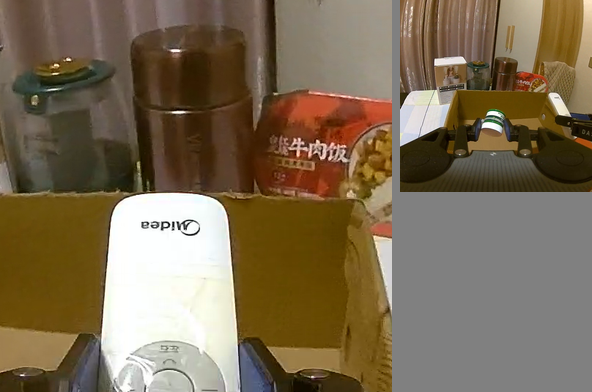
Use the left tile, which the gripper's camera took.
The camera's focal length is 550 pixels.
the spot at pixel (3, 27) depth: 129.5cm.
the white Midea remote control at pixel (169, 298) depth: 14.5cm.
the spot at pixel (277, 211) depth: 34.0cm.
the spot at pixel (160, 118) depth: 49.0cm.
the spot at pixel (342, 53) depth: 80.4cm.
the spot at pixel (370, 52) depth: 68.3cm.
